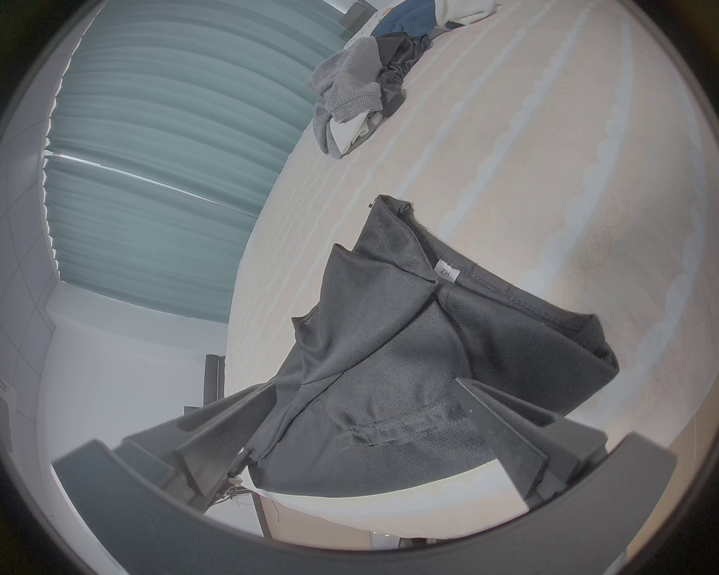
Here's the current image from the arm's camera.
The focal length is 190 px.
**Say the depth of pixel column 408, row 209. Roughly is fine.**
17 centimetres

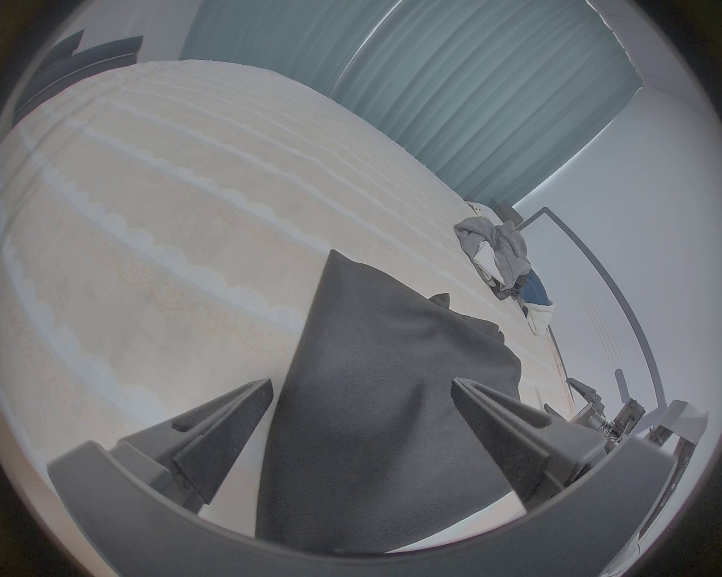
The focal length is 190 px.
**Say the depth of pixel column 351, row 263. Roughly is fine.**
16 centimetres

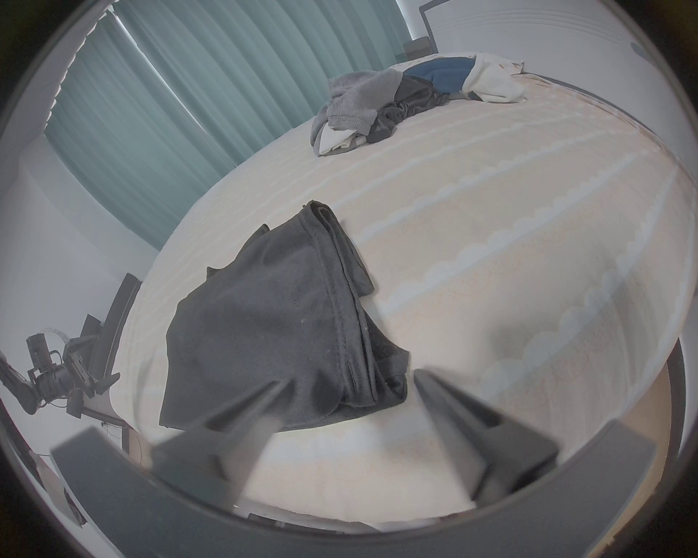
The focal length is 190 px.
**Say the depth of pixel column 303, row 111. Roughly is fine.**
109 centimetres

